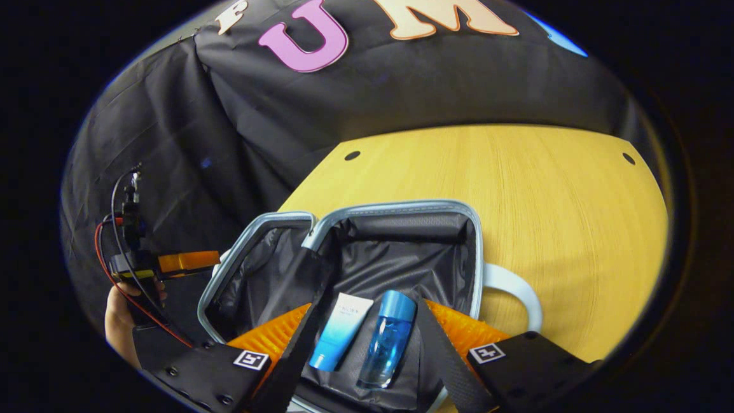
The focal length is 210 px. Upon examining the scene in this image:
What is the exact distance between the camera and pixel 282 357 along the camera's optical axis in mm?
63

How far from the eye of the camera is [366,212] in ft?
0.94

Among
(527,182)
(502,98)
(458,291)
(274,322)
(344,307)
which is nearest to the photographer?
(274,322)

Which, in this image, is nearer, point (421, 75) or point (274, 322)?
point (274, 322)

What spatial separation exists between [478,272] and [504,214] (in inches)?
7.36

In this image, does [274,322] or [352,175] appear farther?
[352,175]

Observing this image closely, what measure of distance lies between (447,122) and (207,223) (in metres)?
0.99

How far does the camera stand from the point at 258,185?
890 millimetres

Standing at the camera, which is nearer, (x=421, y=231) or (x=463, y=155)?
(x=421, y=231)

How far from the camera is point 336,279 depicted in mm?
287

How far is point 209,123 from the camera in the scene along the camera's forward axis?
617 millimetres

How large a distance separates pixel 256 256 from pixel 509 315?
1.480ft

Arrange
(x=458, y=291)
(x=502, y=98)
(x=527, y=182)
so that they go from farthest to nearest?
1. (x=502, y=98)
2. (x=527, y=182)
3. (x=458, y=291)

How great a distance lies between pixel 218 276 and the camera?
1.039ft

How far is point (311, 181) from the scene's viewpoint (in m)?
0.61

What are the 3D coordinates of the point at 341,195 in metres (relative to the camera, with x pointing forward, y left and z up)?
(0.497, 0.063, 0.032)

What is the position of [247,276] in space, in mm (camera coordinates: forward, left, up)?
(326, 232, -150)

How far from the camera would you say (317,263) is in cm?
27.2

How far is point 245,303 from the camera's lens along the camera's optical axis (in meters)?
0.28

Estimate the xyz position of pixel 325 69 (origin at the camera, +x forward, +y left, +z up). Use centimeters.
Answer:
(48.8, 12.4, 48.4)

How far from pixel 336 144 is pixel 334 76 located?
0.31 meters

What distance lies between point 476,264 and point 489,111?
20.90 inches

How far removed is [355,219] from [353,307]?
0.14 metres
